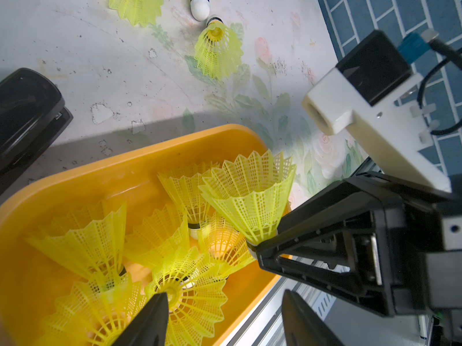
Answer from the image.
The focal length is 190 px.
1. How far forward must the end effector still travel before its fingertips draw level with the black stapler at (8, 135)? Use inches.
2.7 in.
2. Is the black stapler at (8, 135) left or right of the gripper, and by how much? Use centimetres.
Best guess: 14.6 cm left.
